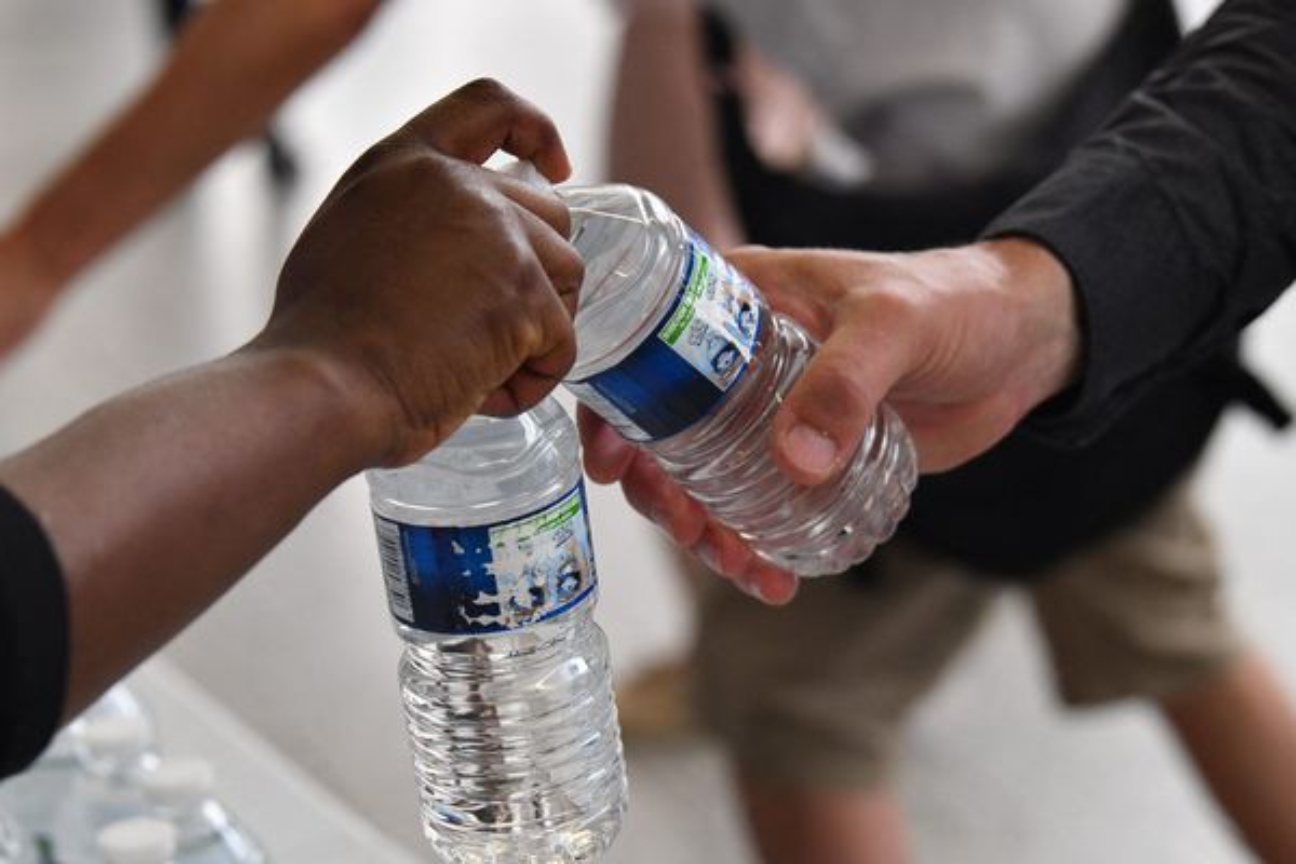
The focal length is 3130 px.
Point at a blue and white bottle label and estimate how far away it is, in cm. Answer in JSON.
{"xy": [489, 569], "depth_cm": 94.4}
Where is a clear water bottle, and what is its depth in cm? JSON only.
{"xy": [718, 383], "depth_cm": 97.9}
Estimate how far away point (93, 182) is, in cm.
142.6
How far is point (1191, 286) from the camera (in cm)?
112.7
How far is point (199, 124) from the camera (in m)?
1.417
